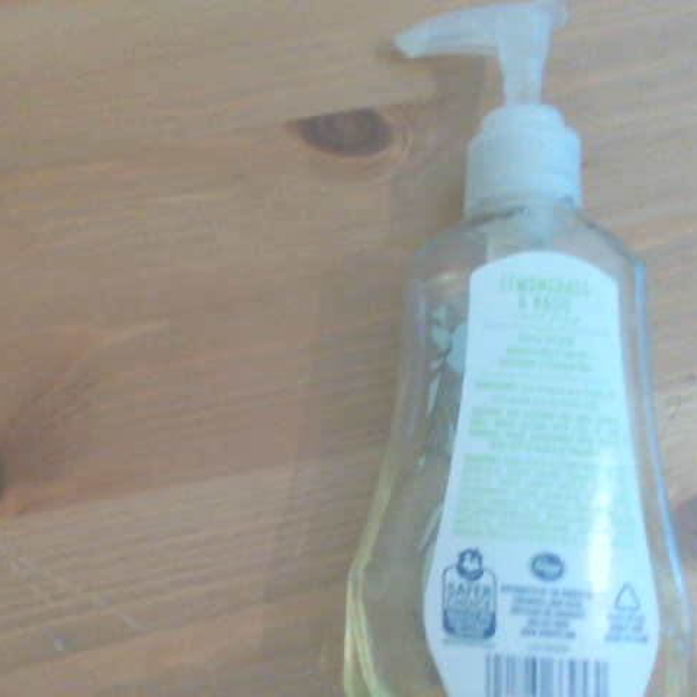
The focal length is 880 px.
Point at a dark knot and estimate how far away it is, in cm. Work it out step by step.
Pixel: (346, 131)
Edge pixels: (304, 141), (389, 128)
Apparent span = √((389 - 304)² + (141 - 128)²) = 86 px
Physical span ≈ 2.4 cm
Depth = focal length × physical span / apparent span = 880 × 2.4 / 86 = 24.6 cm
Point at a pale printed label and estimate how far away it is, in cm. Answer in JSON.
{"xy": [539, 481], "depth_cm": 17.6}
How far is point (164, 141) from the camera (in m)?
0.239
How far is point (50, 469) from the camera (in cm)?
22.0
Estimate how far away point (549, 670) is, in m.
0.168
